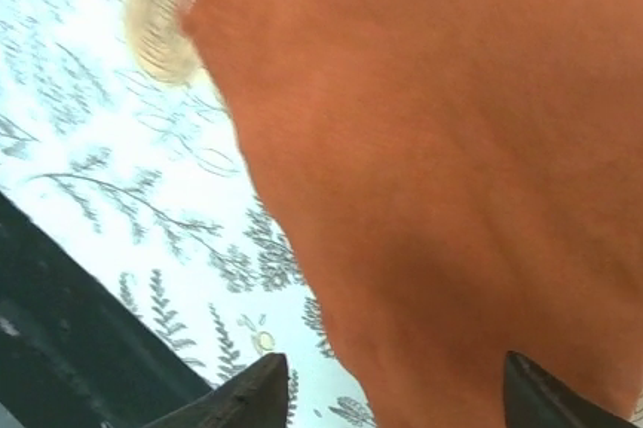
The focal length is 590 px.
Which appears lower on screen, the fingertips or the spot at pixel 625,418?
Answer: In the image, the spot at pixel 625,418 appears lower than the fingertips.
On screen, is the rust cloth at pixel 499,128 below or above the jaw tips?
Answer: In the shot, the rust cloth at pixel 499,128 is above the jaw tips.
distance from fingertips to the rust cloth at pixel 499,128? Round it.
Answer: The fingertips are 3 inches from the rust cloth at pixel 499,128.
